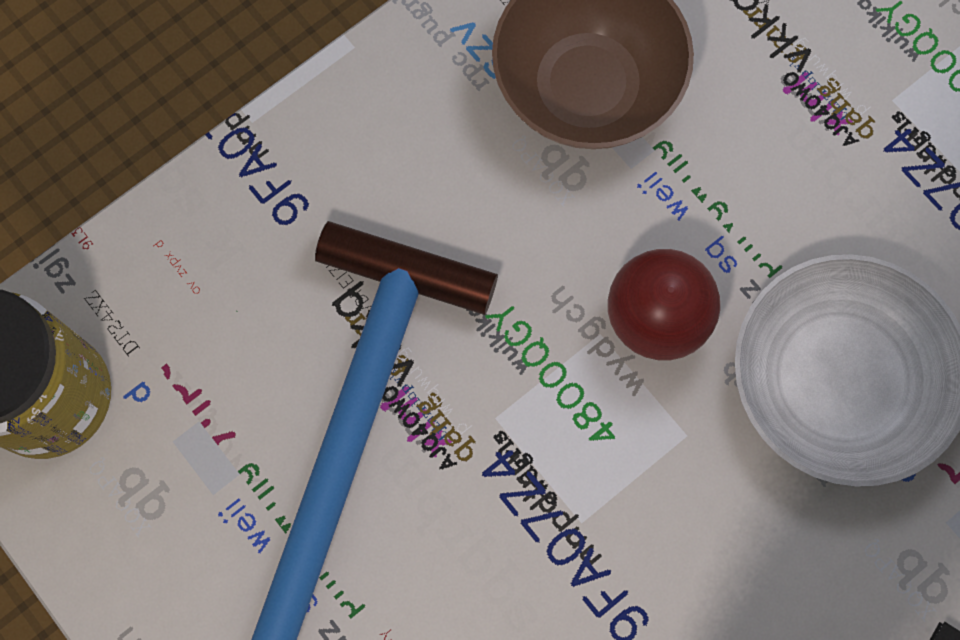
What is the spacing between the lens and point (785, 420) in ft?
2.67

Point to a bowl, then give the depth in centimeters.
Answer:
(593,67), 87.4 centimeters

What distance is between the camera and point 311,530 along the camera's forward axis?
781 millimetres

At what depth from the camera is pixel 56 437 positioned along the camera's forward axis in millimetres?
774

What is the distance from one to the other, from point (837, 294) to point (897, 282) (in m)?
0.04

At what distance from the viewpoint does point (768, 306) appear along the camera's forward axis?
2.683 feet

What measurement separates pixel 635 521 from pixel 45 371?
1.142 feet

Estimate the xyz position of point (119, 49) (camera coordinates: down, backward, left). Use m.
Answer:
(-0.333, -1.661, 0.443)

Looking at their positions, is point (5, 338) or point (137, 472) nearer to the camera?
point (5, 338)

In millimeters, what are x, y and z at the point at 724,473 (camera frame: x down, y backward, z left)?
(92, -813, -147)

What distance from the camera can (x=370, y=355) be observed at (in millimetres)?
806

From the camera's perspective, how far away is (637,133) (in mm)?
833

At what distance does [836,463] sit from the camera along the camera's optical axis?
800 millimetres

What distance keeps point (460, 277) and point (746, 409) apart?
187mm

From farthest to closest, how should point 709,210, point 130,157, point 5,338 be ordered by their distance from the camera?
point 130,157
point 709,210
point 5,338

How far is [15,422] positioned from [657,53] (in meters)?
0.45

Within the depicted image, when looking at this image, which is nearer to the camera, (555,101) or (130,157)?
(555,101)

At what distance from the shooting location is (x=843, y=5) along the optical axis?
2.915 feet
